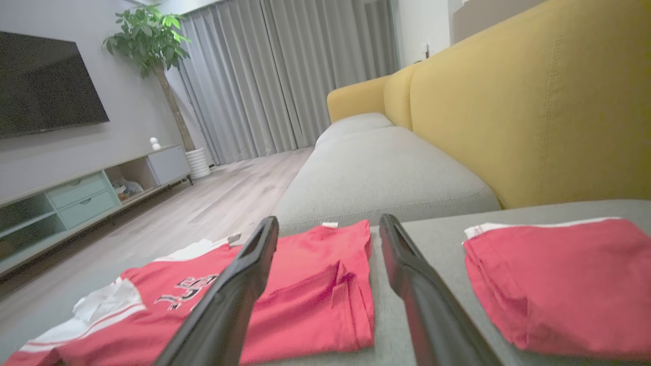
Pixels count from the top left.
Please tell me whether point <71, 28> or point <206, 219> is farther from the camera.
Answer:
point <71, 28>
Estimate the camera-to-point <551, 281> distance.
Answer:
0.2m
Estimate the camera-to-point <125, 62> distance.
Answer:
2.6m
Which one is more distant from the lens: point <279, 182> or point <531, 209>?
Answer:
point <279, 182>
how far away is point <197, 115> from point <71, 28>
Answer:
1.7m
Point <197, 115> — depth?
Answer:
3.7m
